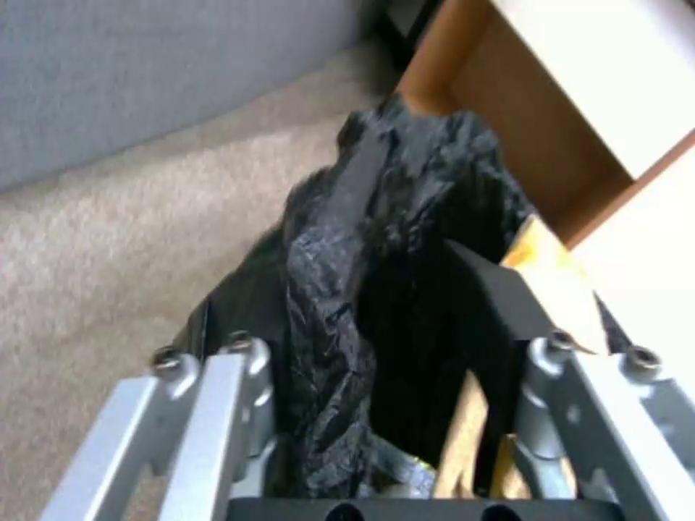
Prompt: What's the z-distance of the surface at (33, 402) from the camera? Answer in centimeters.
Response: Roughly 27.6 centimeters from the viewpoint.

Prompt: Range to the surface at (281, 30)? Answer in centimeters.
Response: It's 50.5 centimeters away.

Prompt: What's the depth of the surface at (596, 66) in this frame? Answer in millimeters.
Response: I'd estimate 529 millimeters.

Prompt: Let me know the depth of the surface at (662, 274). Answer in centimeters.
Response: It's roughly 81.9 centimeters from the lens.

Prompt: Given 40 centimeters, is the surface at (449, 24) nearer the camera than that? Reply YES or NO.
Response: NO.

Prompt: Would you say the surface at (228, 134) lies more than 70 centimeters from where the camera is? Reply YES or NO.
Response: NO.

